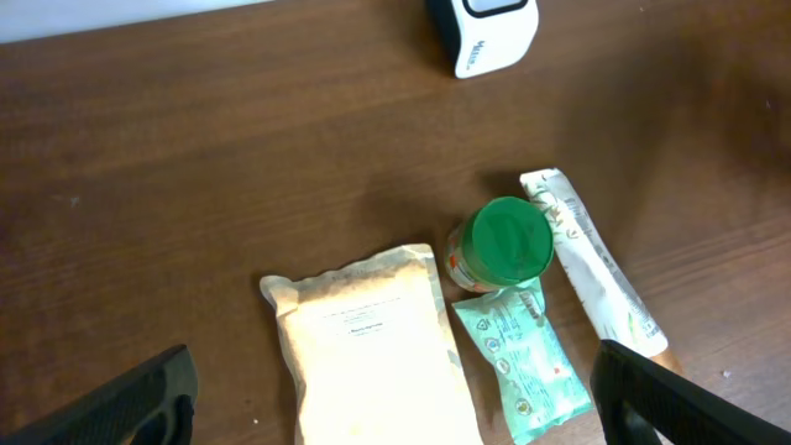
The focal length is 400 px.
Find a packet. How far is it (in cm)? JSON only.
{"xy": [366, 335], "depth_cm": 32.5}
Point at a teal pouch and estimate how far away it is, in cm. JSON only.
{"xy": [545, 397], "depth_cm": 32.1}
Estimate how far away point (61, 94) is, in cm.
36.2
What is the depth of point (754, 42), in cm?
51.8
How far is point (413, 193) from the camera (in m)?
0.388
